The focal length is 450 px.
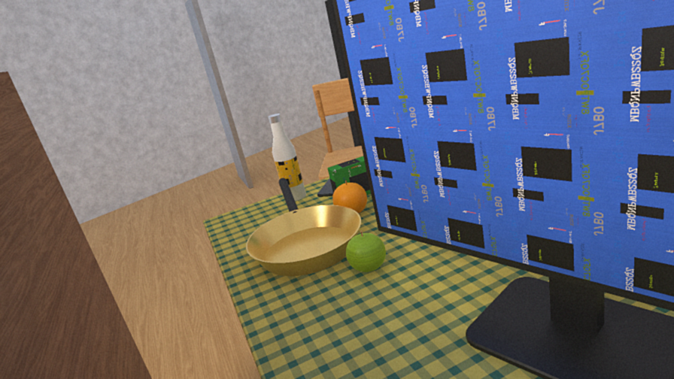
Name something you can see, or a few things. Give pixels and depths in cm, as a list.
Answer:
- pan (303, 238): 97.3 cm
- bottle (286, 159): 115.7 cm

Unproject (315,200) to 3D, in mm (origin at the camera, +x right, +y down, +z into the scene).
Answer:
(-56, 29, 1172)

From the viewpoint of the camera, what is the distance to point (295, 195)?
1.19 metres

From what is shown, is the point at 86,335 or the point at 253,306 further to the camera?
the point at 86,335

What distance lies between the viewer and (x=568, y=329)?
0.56 metres

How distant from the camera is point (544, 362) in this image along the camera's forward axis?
523 millimetres

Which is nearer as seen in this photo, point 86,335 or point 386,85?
point 386,85

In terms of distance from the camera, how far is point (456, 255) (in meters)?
0.79

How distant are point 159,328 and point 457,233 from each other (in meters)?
1.88

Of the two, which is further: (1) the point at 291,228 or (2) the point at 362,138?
(1) the point at 291,228

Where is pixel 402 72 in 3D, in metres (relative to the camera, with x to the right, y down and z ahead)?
(0.086, -0.154, 0.587)

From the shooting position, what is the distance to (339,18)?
0.63 metres

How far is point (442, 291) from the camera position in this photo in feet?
2.31

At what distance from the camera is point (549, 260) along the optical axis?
53.9cm

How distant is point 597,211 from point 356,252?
0.39 m

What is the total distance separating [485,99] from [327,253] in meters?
0.41

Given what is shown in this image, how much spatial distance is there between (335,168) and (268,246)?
0.863ft

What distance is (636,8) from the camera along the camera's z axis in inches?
14.94
